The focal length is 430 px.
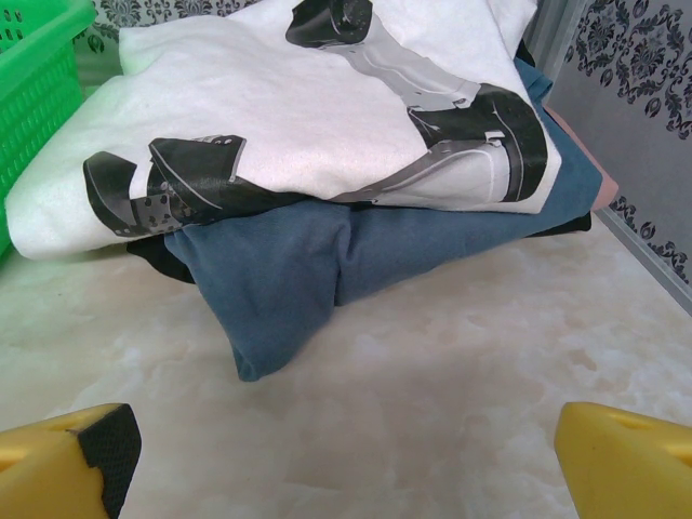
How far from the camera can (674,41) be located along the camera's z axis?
1.023 ft

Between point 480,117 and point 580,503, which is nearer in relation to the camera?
point 580,503

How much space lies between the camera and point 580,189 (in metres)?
0.23

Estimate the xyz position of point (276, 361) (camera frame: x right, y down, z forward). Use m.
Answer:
(-0.030, 0.042, 0.182)

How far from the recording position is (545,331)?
8.86 inches

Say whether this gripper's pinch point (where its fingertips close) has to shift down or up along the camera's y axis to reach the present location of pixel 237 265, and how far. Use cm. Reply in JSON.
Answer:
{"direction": "up", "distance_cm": 3.5}

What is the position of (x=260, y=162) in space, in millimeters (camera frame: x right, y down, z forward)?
(-37, -43, 181)

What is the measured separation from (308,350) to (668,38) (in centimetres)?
35.1

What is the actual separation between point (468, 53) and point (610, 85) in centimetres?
22.1

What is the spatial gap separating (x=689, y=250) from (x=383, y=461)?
28.6cm

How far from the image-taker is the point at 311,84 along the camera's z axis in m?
0.22

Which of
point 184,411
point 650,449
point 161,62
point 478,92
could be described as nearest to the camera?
point 650,449

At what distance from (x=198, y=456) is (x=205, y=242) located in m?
0.09

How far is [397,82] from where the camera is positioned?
222 millimetres

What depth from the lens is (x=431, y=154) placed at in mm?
187

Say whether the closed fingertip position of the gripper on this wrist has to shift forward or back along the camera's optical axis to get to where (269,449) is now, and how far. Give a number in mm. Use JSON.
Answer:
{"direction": "forward", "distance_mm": 82}

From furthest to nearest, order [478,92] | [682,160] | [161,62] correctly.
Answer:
[682,160]
[161,62]
[478,92]

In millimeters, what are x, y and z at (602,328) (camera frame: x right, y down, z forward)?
(139, 35, 229)

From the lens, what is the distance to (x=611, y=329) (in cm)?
22.9

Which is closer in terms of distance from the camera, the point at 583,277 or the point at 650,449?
the point at 650,449

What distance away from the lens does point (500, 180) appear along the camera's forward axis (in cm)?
19.3

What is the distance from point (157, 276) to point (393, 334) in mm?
135

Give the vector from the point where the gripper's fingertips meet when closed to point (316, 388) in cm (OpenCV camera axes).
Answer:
(-1.4, 2.2, 10.2)

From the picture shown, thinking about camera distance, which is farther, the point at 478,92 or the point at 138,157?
the point at 478,92

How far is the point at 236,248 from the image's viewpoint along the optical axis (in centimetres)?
18.8

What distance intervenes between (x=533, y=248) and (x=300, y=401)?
178 mm

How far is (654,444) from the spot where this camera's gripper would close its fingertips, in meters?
0.06
